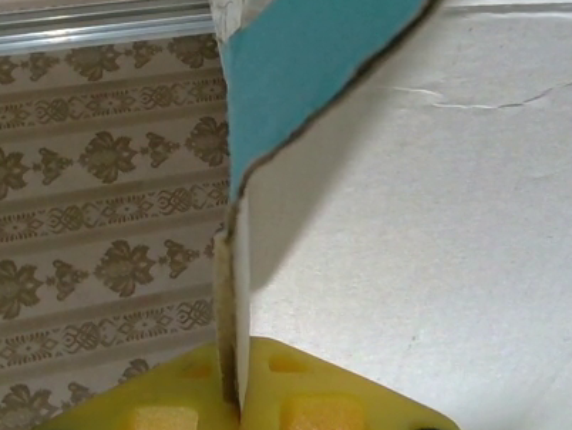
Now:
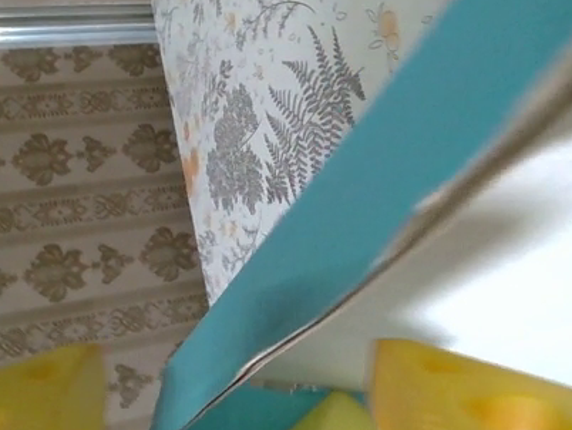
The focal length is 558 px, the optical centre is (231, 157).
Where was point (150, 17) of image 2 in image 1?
[206, 8]
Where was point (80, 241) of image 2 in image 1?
[146, 237]
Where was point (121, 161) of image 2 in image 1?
[184, 156]
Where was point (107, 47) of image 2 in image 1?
[166, 41]
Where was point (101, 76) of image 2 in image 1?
[162, 70]
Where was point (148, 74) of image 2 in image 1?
[208, 66]
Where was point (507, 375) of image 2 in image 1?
on the gripper
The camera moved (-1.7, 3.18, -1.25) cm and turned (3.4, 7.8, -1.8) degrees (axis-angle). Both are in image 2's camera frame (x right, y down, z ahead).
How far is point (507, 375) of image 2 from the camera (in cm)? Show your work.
Same point in image 1: it moves with the camera, so can't triangulate
Estimated depth: about 7.5 cm
